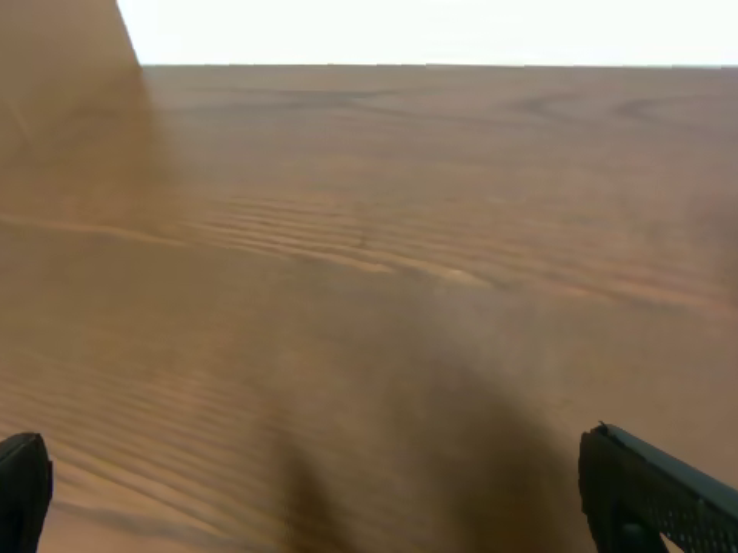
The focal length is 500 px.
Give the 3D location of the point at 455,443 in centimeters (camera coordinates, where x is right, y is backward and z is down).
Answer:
(4.2, -24.8, 8.2)

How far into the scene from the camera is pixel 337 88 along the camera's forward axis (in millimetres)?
565

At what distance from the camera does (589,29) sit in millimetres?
525

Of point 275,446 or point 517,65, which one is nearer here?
point 275,446

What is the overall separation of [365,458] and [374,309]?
0.099 metres

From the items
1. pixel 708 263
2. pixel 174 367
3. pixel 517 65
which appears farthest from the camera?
pixel 517 65

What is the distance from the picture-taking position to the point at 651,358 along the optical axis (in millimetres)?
276

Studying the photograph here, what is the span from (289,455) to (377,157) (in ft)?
0.934

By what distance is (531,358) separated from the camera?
28.1cm

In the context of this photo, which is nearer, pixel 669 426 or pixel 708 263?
pixel 669 426

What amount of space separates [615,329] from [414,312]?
11.3cm

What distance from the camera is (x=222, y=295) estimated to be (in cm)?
33.4

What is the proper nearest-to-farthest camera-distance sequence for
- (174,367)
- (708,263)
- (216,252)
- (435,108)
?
(174,367)
(708,263)
(216,252)
(435,108)

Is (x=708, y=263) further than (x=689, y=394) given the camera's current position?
Yes

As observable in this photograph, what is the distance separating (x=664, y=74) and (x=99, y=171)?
1.880 ft

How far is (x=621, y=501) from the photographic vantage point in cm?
8.5

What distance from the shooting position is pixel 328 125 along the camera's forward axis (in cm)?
50.2

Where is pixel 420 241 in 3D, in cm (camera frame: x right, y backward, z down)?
(3.6, -36.0, -2.5)

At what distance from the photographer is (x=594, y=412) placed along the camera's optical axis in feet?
0.837

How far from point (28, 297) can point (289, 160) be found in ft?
0.794

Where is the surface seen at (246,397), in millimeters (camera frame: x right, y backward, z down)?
(-69, -274, 67)

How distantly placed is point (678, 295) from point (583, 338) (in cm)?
6.9

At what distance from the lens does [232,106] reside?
557 millimetres
